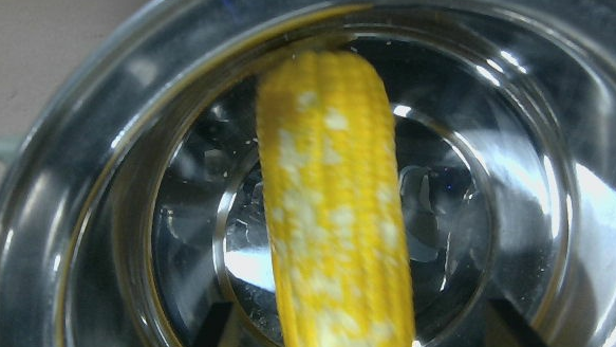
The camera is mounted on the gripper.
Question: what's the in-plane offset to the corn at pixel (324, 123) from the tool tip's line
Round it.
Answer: left by 1 cm and up by 6 cm

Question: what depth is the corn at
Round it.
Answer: 17 cm

